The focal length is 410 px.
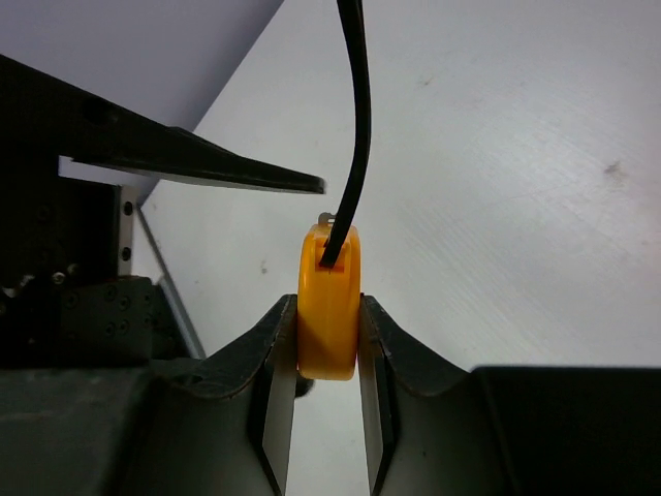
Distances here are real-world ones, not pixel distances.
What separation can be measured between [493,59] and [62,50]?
1.706 ft

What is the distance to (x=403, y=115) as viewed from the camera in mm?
420

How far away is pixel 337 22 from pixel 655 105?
1.161ft

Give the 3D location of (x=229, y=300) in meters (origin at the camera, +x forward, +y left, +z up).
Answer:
(0.513, 0.122, -0.068)

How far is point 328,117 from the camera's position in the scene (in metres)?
0.478

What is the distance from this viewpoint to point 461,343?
34.3 cm

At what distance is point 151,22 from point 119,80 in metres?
0.093

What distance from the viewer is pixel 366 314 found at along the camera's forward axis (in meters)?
0.118

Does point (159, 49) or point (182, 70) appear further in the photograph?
point (182, 70)

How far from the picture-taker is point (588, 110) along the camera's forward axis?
322mm

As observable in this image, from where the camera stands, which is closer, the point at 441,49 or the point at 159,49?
the point at 441,49

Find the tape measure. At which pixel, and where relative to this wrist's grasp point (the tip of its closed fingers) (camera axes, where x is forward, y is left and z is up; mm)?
(328,279), offset (-20, -1, 10)

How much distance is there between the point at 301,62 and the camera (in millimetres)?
524

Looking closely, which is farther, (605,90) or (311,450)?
(311,450)

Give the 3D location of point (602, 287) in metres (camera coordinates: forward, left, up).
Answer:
(0.294, -0.201, -0.030)

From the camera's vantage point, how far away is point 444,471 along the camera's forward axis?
4.6 cm

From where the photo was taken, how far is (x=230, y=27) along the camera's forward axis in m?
0.604

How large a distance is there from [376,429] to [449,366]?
0.065 feet
